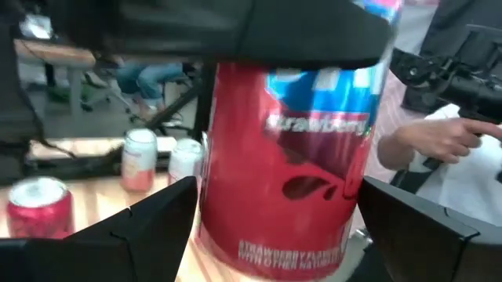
| the can located at (41,199) distance from fingertips | 13 inches. |
| Vertical direction from the gripper's centerline to the red canned beverage located at (290,132) in wrist view | Up. |
